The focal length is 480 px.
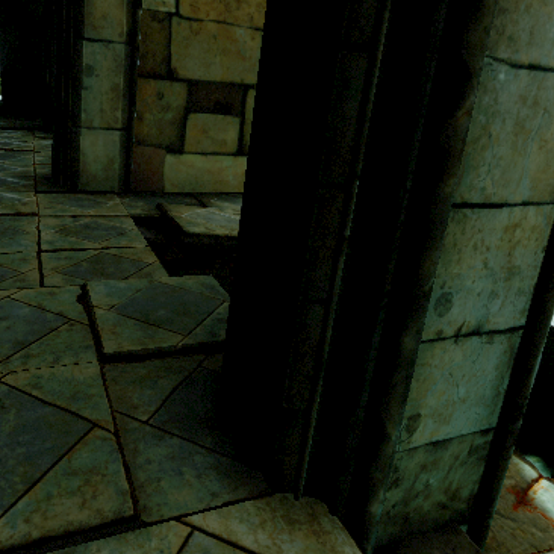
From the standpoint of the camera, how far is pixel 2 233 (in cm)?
347

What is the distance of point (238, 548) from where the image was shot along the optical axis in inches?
58.0

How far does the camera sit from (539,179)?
1376mm

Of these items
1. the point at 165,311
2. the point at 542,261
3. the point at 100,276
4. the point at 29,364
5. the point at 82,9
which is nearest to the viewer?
the point at 542,261

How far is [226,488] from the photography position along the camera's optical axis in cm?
164

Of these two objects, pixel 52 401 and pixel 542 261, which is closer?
pixel 542 261

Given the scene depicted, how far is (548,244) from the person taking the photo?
1498mm

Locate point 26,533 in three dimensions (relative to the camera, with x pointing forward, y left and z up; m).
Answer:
(1.33, 0.66, -0.66)

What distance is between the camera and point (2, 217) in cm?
377

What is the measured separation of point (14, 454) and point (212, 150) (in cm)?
431

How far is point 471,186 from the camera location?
4.16 ft

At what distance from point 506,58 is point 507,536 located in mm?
1803

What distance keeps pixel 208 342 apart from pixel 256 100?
119cm

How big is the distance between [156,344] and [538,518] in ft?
5.64

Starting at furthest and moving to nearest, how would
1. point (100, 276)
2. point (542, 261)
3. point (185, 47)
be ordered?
point (185, 47) → point (100, 276) → point (542, 261)

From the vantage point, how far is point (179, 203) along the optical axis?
502 centimetres

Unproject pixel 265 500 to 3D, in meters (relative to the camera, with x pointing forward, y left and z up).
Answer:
(1.64, 0.05, -0.68)

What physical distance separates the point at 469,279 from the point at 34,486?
1.38 m

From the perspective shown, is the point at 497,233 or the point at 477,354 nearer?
the point at 497,233

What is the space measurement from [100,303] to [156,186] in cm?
300

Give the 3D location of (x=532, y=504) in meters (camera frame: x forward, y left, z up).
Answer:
(2.31, -1.05, -0.92)

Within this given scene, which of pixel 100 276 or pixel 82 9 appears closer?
pixel 100 276

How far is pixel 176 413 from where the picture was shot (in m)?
1.91
